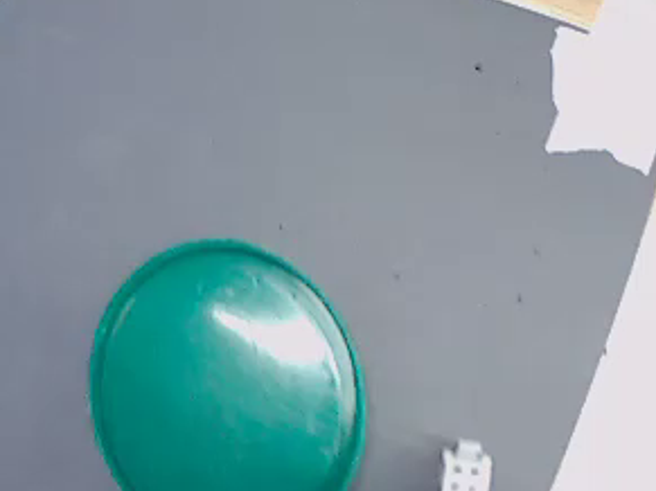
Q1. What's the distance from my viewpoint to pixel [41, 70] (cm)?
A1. It's 21.7 cm away.

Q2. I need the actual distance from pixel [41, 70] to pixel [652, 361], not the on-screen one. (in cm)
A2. roughly 25.2 cm

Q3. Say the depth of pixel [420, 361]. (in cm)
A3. Estimated at 16.2 cm.

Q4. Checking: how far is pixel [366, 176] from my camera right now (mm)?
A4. The camera is 176 mm from pixel [366, 176].

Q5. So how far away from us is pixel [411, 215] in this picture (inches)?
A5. The depth is 6.8 in.

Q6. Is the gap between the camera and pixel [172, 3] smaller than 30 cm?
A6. yep

